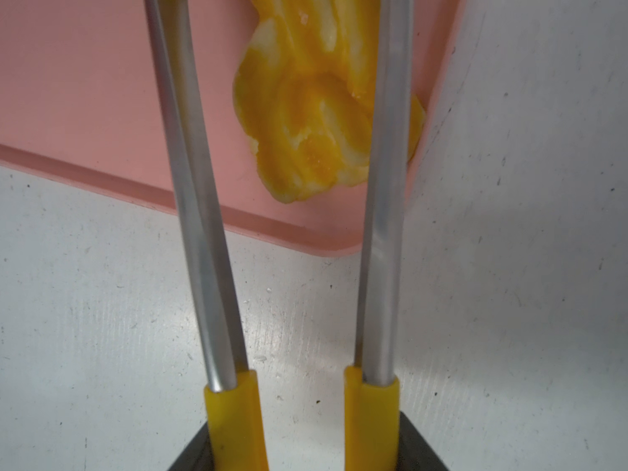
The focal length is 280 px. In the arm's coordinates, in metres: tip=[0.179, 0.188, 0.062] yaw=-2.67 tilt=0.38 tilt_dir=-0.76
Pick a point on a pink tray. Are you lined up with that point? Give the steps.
Pink tray: at (21, 82)
Going straight down, the gripper lands at: (304, 354)
Gap right in the image ≈ -0.144 m
Gap up in the image ≈ 0.129 m
Image right, in the arm's axes = (cos(yaw), sin(yaw)) = (cos(-2.67), sin(-2.67)) = (-0.891, -0.454)
Image up, in the arm's axes = (-sin(yaw), cos(yaw)) = (0.454, -0.891)
Move = gap right * image right + gap up * image up = -0.144 * (-0.891, -0.454) + 0.129 * (0.454, -0.891) = (0.187, -0.050) m
New position = tip + move = (0.179, 0.188) + (0.187, -0.050) = (0.366, 0.138) m
Length of the move = sqrt(0.187^2 + (-0.050)^2) = 0.194 m
Lined up (within 0.02 m)? 0.194 >= 0.02, so no
